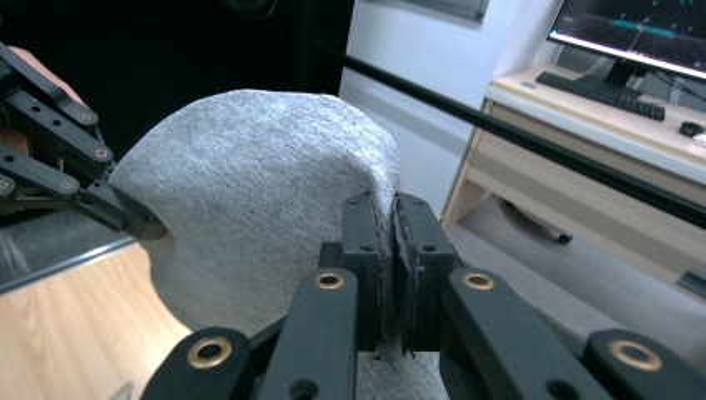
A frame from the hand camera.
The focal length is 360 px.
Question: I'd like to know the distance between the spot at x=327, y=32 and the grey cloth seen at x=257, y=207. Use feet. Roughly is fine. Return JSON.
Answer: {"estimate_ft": 5}

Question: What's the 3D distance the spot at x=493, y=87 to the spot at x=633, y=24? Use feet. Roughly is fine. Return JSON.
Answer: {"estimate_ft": 2}

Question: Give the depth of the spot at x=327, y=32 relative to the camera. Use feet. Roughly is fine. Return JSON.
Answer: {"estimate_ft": 5}

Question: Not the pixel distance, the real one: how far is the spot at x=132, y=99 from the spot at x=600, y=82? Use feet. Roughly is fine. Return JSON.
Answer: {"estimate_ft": 6}

